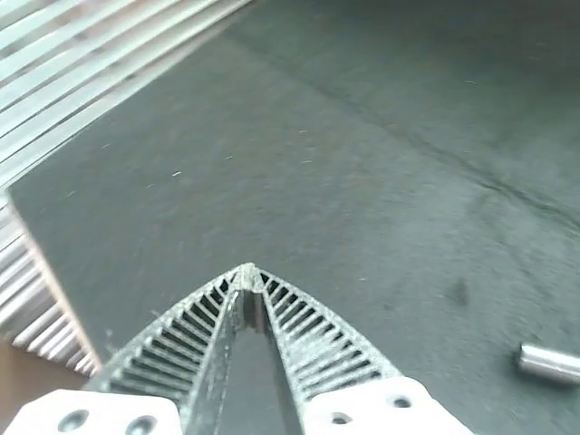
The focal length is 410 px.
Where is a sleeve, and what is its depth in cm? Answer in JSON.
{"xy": [548, 362], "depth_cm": 24.8}
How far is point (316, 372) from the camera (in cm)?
8.7
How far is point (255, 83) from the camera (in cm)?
45.0
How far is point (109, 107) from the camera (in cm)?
47.1
